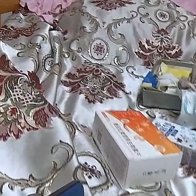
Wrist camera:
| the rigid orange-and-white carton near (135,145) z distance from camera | 26.0 cm |
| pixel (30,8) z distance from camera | 81.1 cm |
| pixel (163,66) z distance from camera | 65.0 cm |
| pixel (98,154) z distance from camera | 30.5 cm |
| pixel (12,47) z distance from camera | 42.2 cm |
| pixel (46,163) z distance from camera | 24.5 cm |
